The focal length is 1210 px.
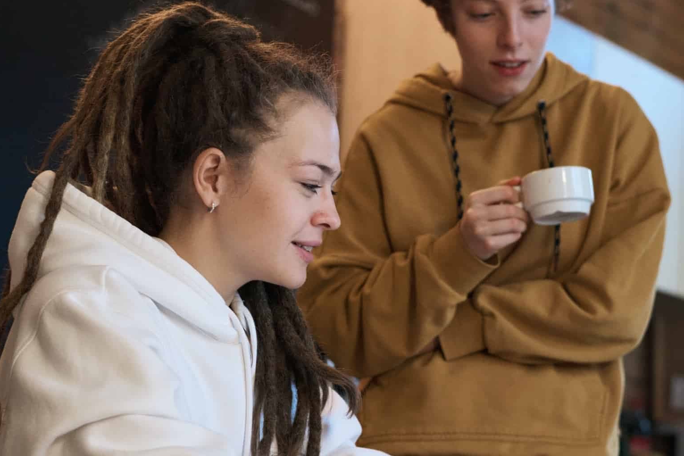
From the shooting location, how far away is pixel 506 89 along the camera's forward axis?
6.56 ft

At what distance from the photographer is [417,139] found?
2.05 metres

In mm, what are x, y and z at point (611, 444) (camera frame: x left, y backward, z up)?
(-415, -1863, -334)

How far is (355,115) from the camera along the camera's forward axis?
3.82 m

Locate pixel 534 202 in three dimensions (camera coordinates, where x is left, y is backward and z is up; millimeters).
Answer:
(-279, -1748, 37)

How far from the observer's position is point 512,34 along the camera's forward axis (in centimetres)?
195

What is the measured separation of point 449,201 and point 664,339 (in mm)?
3598

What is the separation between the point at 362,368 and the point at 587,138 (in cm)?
53

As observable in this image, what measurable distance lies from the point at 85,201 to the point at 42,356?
0.21 meters

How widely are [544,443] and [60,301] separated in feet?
3.07

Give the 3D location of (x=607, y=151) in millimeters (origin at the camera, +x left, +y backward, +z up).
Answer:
(-429, -1955, 123)

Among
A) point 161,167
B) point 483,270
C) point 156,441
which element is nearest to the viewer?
point 156,441

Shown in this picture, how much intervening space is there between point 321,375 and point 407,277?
15.6 inches

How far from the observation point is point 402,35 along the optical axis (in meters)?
3.73

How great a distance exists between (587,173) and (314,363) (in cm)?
52

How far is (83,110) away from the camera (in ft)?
4.55

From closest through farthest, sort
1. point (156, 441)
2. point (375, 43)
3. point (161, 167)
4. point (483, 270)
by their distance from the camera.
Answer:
1. point (156, 441)
2. point (161, 167)
3. point (483, 270)
4. point (375, 43)

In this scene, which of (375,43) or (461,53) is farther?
(375,43)

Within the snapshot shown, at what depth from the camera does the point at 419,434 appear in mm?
1859

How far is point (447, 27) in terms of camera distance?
2096mm

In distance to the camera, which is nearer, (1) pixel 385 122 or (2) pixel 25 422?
(2) pixel 25 422

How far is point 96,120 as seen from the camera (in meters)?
1.37
